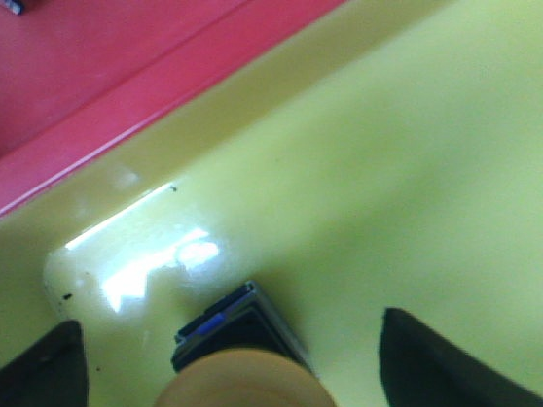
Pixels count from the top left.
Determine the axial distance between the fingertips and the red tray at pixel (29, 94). Roughly 7.1 centimeters ahead of the tips.
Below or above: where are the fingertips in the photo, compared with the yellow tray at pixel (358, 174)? In the photo, the fingertips are below the yellow tray at pixel (358, 174).
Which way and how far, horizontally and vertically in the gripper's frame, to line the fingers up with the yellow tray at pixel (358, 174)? To line the gripper up with the yellow tray at pixel (358, 174) in its own frame, it should move 4.0 centimeters to the right and 2.9 centimeters up.
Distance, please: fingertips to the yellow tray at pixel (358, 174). The fingertips are 7.7 centimeters from the yellow tray at pixel (358, 174).
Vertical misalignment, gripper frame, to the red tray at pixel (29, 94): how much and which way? The red tray at pixel (29, 94) is 5.4 centimeters up.
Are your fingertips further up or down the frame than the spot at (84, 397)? In the frame, the fingertips appear further up.
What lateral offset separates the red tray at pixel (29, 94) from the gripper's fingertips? 7.1 centimeters to the left or so.
